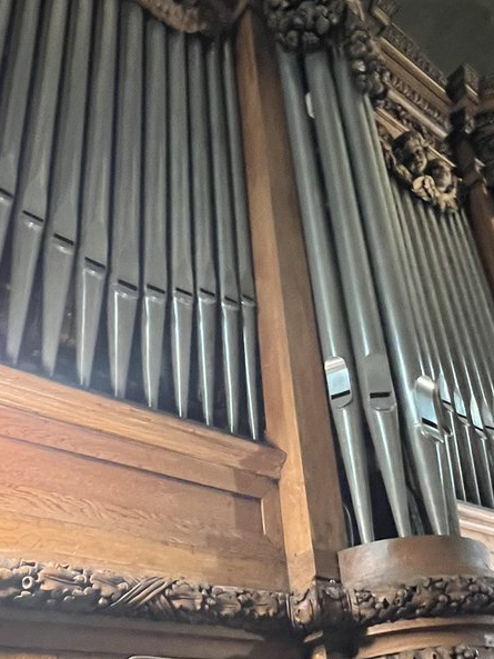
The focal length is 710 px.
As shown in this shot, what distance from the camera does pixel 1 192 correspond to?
197 cm

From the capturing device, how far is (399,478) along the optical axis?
185cm

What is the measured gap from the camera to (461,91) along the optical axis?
4.48 m

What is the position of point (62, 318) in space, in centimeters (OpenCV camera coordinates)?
(-47, -2, 187)

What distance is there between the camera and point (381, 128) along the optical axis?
400cm

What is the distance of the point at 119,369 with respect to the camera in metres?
1.85

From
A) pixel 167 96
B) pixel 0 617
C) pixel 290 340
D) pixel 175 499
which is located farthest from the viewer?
pixel 167 96

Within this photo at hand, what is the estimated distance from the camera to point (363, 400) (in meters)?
2.02

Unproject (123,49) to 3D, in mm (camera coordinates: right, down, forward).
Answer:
(-437, -985, 2837)

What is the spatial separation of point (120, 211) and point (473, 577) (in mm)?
1428

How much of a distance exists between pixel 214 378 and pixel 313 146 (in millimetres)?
1150

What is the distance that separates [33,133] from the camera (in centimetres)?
220

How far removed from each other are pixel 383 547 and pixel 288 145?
1.66 m

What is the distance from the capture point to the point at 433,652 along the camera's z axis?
4.79 feet

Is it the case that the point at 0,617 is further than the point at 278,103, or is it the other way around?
the point at 278,103

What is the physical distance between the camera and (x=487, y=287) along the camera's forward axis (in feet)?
12.5

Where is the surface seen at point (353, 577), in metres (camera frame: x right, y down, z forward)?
(0.26, 0.60, 1.62)

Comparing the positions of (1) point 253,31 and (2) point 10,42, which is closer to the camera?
(2) point 10,42

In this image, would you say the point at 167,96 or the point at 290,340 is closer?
the point at 290,340

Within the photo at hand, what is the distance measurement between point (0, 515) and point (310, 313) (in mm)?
1156

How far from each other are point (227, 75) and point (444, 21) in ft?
10.3

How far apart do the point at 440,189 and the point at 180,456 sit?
2.79 meters

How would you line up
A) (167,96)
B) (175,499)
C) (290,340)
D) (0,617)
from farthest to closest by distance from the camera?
(167,96), (290,340), (175,499), (0,617)
